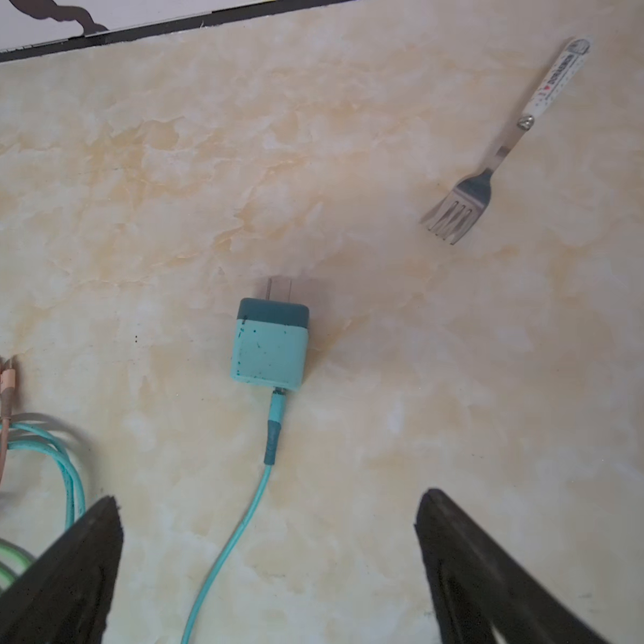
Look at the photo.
Do we move right or left to line up with the fork near (460,209)? right
How far is the teal plug near (270,349) from where the picture was taken (metres)? A rough figure will do. 0.20
Looking down the gripper's axis, how far ahead of the tips is the fork near (460,209) (metres)? A rough figure will do. 0.17
How far vertically does the fork near (460,209) sit from the gripper's forward line, in the gripper's own frame (metres)? A rough figure will do. Use signs: + is down. -0.03
